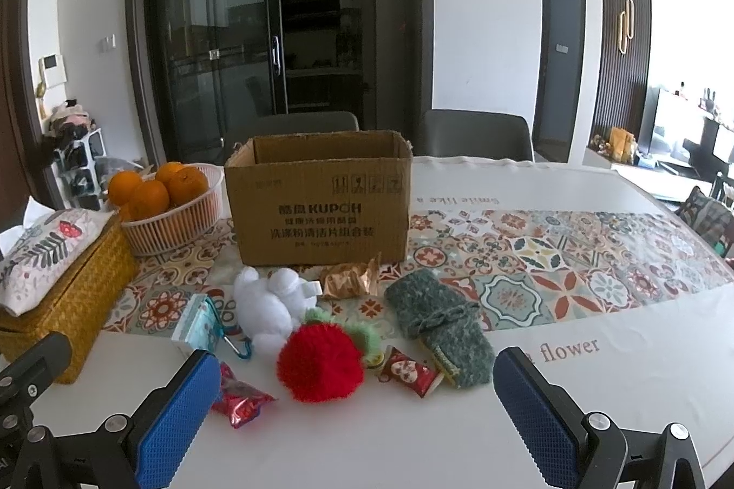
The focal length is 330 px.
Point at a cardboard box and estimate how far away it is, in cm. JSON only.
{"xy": [310, 198], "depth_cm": 40.0}
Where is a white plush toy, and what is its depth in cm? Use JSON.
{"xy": [270, 306], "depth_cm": 33.0}
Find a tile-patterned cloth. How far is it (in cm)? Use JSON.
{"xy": [541, 266], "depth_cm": 44.8}
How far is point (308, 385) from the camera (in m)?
0.261
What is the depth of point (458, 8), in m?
1.210
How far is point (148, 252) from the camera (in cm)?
48.8
